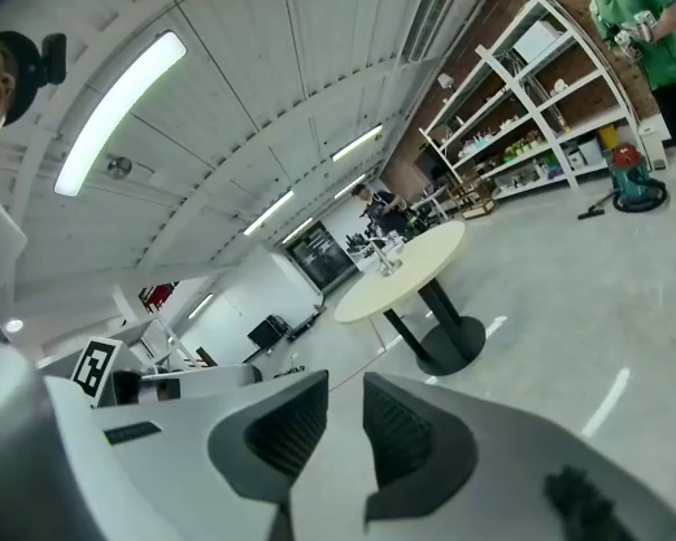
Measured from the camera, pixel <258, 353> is 209 inches away.
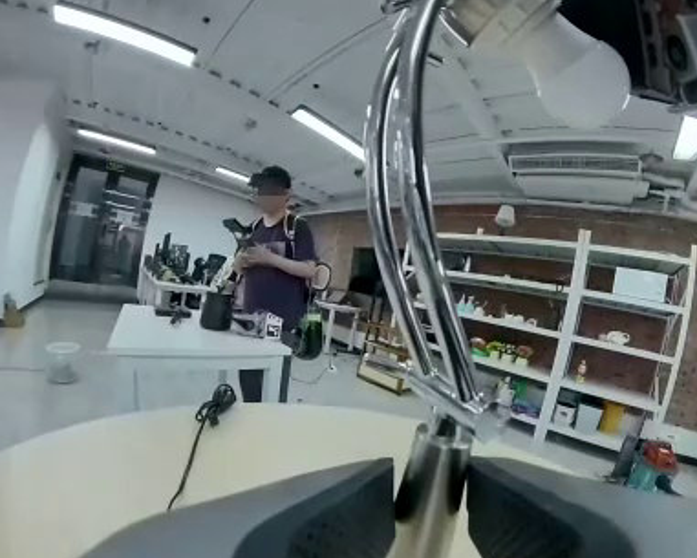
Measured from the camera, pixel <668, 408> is 53 inches away.
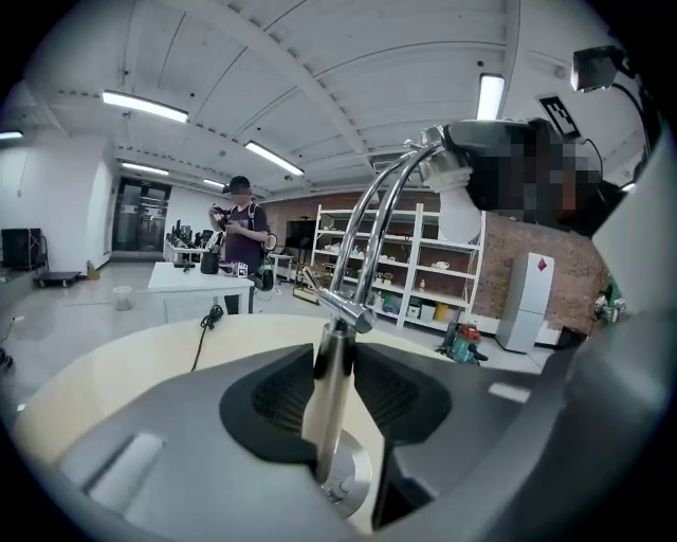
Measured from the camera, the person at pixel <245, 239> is 51 inches away.
